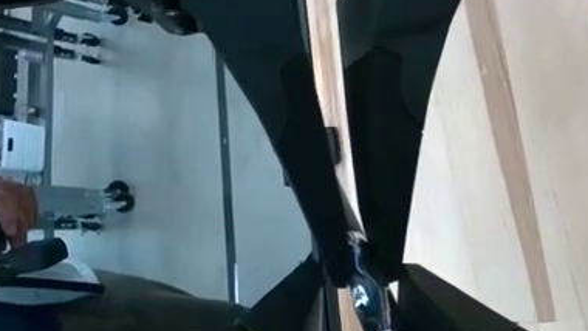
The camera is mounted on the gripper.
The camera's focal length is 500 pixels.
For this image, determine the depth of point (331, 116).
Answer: 35.1 centimetres from the camera.
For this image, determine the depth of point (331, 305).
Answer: 33.0 centimetres from the camera.
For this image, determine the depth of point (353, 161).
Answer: 11.1 centimetres from the camera.
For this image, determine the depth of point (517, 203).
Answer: 23.5 centimetres from the camera.
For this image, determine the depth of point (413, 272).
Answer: 9.6 centimetres from the camera.
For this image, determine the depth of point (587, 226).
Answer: 20.8 centimetres from the camera.
